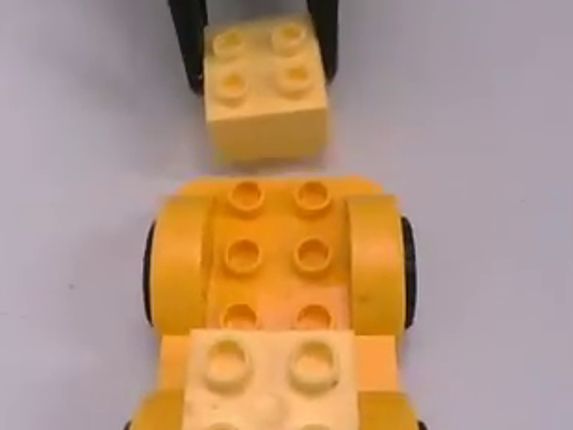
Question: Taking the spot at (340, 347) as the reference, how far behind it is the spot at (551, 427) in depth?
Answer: 3.1 centimeters

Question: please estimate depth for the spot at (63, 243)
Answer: 19.8 centimeters

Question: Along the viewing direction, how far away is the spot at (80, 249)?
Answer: 19.6 centimeters

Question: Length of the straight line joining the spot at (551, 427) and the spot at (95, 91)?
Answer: 15.9 centimeters

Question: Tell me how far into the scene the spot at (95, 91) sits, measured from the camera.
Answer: 22.5 centimeters

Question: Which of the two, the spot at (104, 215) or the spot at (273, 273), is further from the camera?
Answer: the spot at (104, 215)

